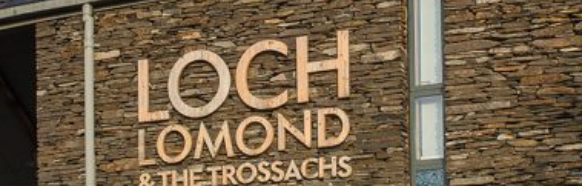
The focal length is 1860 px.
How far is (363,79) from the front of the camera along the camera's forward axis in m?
17.2

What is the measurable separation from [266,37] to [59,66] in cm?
261

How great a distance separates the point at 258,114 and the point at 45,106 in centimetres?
275

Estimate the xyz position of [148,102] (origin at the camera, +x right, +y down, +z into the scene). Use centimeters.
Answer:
(-142, 9, 1860)

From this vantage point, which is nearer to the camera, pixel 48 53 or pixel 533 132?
pixel 533 132

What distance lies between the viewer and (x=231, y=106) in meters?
18.0

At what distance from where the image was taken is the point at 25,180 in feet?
86.9

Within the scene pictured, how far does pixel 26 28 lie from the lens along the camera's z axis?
65.3 ft

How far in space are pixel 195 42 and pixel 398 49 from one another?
229 cm

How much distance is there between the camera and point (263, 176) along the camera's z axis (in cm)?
1776

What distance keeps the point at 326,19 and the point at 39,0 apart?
3650 millimetres

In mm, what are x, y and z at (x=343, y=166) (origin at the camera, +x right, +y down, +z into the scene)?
(481, 679, 17217)

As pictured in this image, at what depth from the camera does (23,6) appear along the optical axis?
1939cm

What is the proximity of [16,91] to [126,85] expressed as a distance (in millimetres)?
5916

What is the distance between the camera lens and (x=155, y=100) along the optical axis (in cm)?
1857

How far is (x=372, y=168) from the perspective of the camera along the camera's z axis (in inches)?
671

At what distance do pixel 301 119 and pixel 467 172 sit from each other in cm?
184

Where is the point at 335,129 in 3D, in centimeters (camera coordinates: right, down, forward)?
(41, 34, 1732)

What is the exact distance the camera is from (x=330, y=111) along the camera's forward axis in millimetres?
17342
